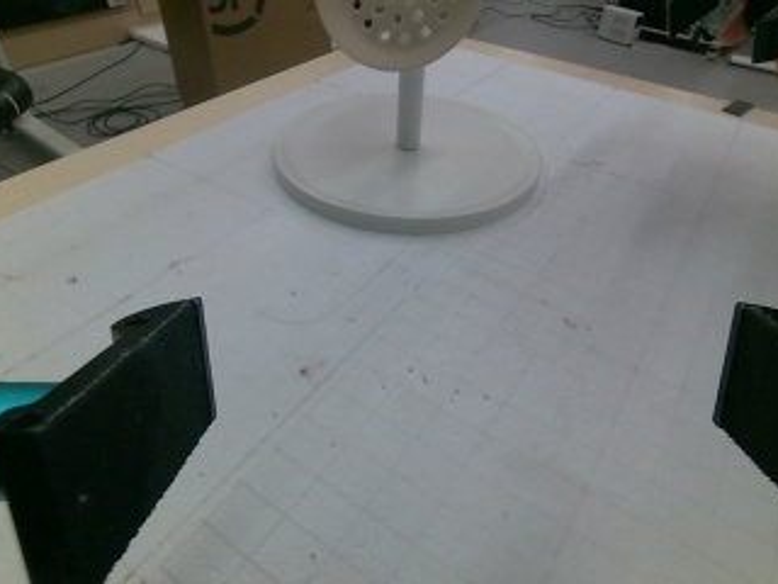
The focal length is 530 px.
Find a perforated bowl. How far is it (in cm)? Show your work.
Location: (395, 32)
Opposite edges: (331, 35), (465, 35)
Apparent size = 465 - 331 = 134 px
Real size ≈ 8.1 cm
Depth = focal length · real size / apparent size = 530 · 8.1 / 134 = 32.0 cm
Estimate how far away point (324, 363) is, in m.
0.27
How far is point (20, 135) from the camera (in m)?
1.64
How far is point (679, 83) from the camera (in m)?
2.39
